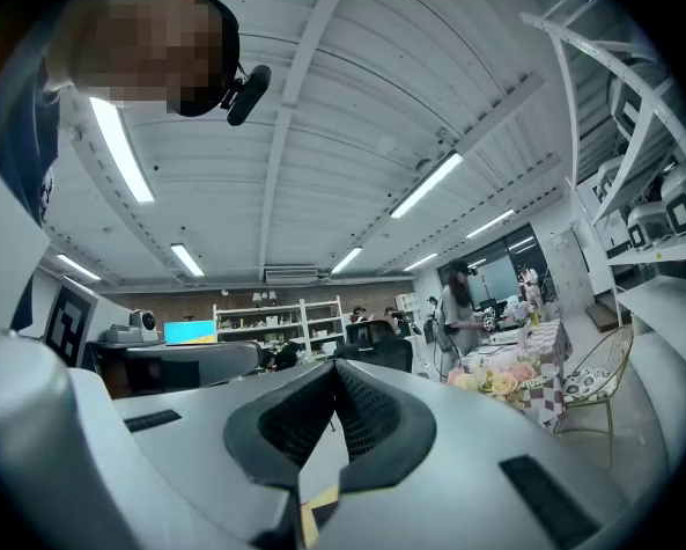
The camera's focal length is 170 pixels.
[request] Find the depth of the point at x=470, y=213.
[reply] That's 3.29 m.
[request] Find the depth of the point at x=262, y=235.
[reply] That's 2.63 m.
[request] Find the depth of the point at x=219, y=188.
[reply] That's 1.75 m.
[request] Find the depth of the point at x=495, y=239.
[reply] That's 4.01 m.
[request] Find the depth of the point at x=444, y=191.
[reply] That's 2.61 m.
